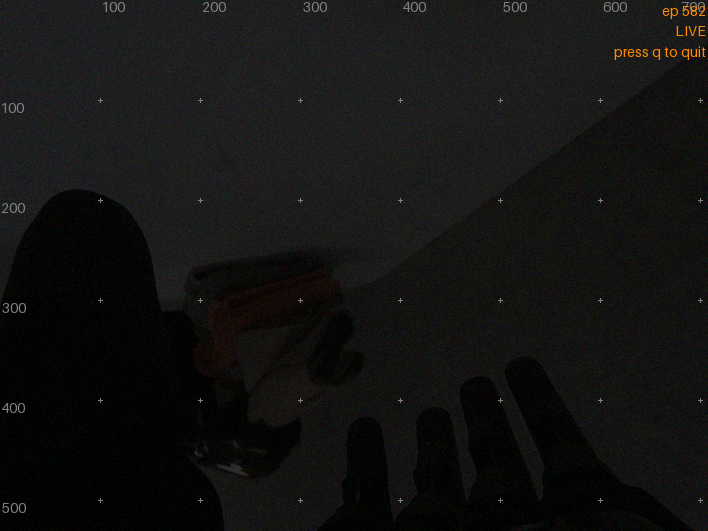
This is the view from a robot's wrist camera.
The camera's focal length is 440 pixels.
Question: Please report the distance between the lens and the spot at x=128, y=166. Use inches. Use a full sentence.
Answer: The picture puts the spot at x=128, y=166 at a depth of 15.0 inches.

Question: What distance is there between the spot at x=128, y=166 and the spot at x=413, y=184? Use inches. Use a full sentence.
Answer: The actual distance between the spot at x=128, y=166 and the spot at x=413, y=184 is close to 14.1 inches.

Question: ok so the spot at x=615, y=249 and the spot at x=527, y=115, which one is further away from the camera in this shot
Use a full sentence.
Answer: Comparing the spot at x=615, y=249 with the spot at x=527, y=115, the object at greater depth is the spot at x=615, y=249.

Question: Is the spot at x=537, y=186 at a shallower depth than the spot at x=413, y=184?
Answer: no

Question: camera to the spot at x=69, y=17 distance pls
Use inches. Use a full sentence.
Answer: Along the camera's viewing axis, the spot at x=69, y=17 is 9.8 inches out.

